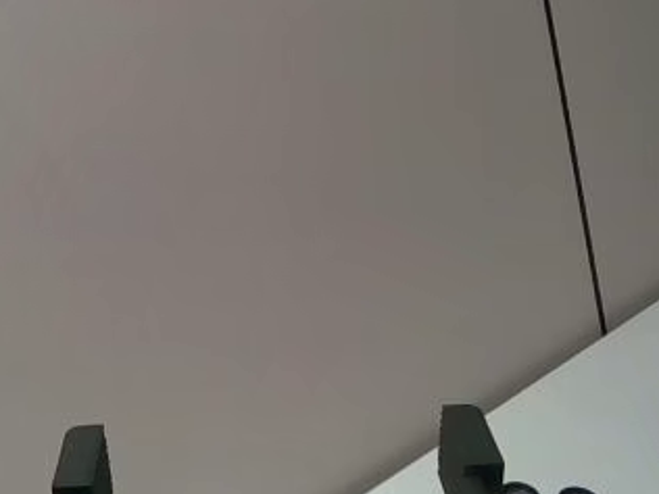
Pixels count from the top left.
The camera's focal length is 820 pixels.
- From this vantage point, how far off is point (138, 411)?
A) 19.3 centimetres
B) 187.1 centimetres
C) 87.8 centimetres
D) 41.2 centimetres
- D)
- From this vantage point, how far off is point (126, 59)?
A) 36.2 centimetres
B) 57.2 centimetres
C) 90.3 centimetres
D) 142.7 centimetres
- A)
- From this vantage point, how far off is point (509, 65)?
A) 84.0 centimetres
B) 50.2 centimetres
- B)
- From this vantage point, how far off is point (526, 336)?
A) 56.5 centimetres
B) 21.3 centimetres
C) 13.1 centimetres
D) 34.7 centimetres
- A)
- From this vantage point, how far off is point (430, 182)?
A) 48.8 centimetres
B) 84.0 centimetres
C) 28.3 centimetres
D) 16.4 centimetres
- A)
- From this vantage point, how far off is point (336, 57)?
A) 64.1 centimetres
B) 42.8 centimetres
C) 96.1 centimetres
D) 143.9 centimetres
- B)
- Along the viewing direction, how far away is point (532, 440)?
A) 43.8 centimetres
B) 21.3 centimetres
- A)
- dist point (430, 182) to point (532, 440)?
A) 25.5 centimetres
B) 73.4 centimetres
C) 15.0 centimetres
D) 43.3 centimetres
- C)
